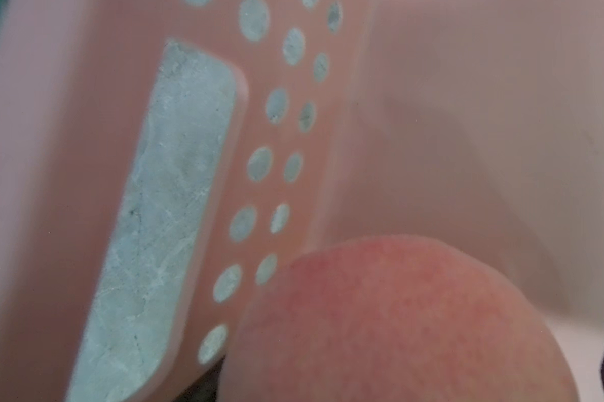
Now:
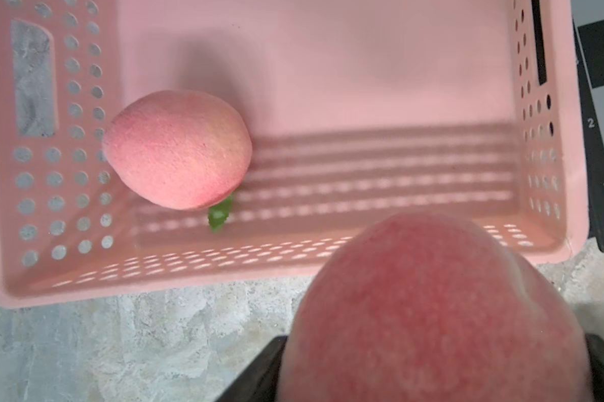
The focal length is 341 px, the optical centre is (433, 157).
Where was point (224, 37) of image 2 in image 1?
[578, 173]
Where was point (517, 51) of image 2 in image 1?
out of view
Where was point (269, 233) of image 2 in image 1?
out of view
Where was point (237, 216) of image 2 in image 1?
out of view
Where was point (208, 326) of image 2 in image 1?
out of view
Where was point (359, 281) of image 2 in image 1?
moved
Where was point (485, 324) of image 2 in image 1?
moved
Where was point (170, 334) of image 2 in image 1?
out of view
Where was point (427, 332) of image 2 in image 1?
moved
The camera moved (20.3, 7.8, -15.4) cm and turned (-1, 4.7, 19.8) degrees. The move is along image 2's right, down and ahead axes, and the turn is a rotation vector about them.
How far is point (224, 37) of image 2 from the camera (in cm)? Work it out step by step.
Same point in image 1: (578, 173)
Lens distortion: small, but non-square pixels can throw off triangulation
Depth by eye ~ 27.1 cm
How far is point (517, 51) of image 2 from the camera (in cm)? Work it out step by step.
Same point in image 1: out of view, so can't triangulate
Depth by eye ~ 24.3 cm
